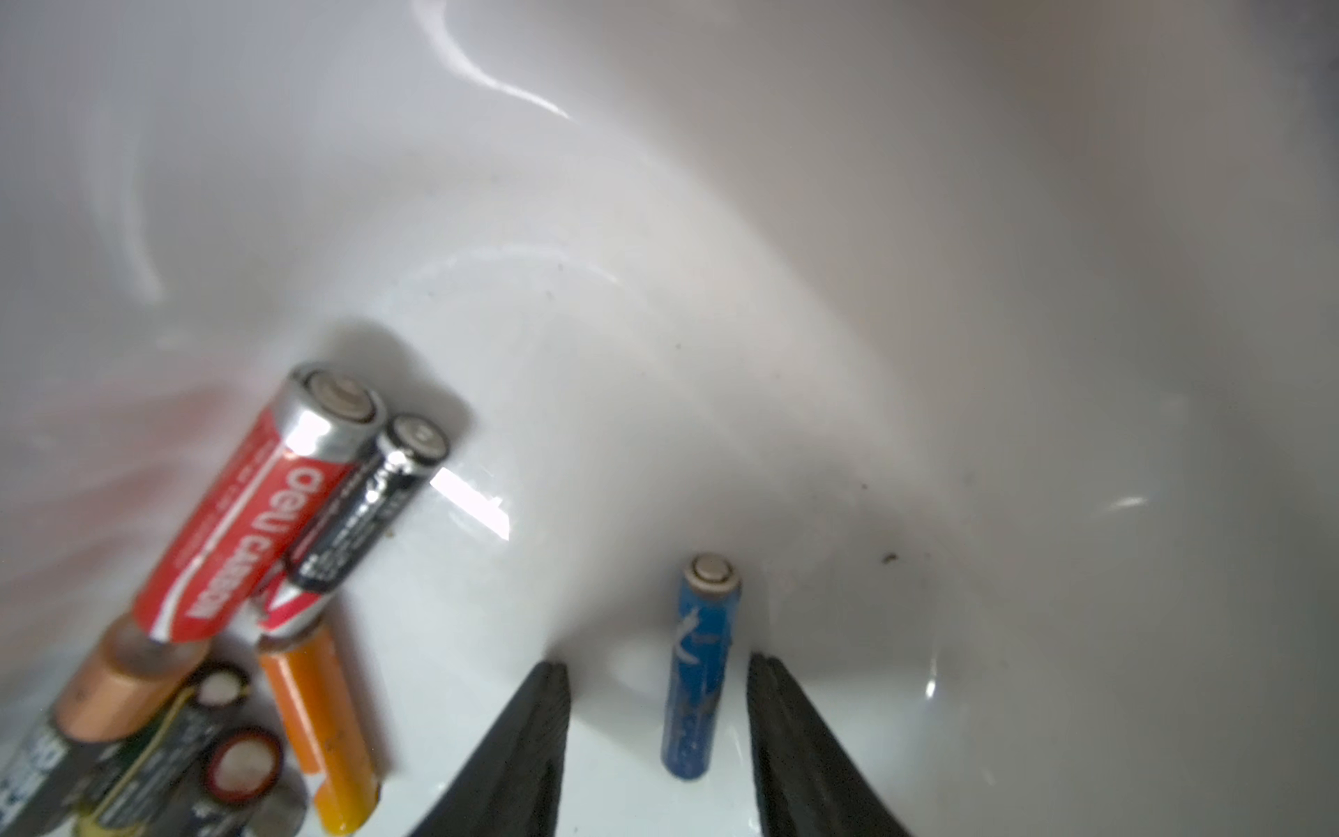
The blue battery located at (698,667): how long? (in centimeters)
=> I'd guess 4.4 centimeters.
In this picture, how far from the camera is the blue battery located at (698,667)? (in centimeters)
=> That's 8.5 centimeters.
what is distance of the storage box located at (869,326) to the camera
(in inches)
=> I'd estimate 3.1 inches.
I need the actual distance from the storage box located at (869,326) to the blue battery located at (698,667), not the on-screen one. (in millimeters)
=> Somewhere around 63 millimeters.
